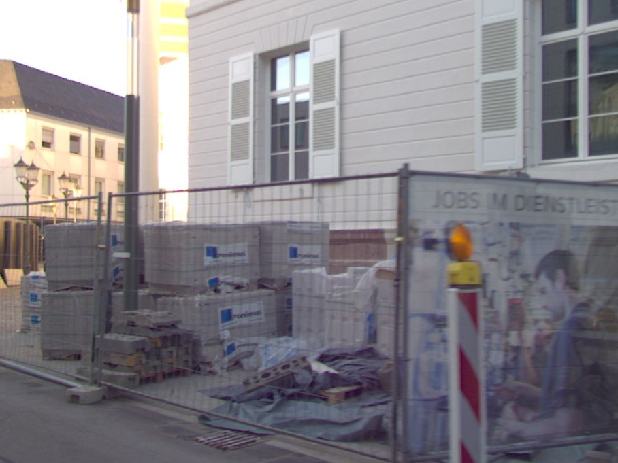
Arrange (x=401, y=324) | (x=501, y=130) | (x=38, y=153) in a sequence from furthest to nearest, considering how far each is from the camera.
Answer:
(x=38, y=153), (x=501, y=130), (x=401, y=324)

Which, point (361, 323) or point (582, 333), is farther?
point (361, 323)

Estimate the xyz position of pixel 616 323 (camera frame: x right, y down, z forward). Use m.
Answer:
(2.12, 0.62, 4.80)

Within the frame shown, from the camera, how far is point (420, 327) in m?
7.10

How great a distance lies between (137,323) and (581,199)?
4.77 meters

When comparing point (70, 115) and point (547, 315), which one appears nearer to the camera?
point (547, 315)

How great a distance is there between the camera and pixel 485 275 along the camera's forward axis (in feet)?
12.6

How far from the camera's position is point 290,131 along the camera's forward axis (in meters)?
13.5

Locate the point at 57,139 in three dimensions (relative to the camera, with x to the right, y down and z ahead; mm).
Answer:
(-20711, -7380, 54838)

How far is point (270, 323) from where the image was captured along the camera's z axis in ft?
28.1

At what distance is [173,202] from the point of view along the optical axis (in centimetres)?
4369

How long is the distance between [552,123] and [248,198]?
6155mm

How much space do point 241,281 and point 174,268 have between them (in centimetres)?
95

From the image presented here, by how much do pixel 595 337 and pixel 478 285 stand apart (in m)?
0.99

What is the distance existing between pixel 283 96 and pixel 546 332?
32.3 feet

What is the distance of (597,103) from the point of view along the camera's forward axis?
982 cm

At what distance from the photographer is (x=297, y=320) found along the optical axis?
859 cm

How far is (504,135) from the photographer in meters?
10.3

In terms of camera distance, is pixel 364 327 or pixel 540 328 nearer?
pixel 540 328

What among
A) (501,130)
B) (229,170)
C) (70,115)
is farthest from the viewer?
(70,115)

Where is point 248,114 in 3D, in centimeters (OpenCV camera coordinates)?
(-126, -233, 1383)

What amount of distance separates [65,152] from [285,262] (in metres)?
51.5

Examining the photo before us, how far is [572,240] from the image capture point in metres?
4.70
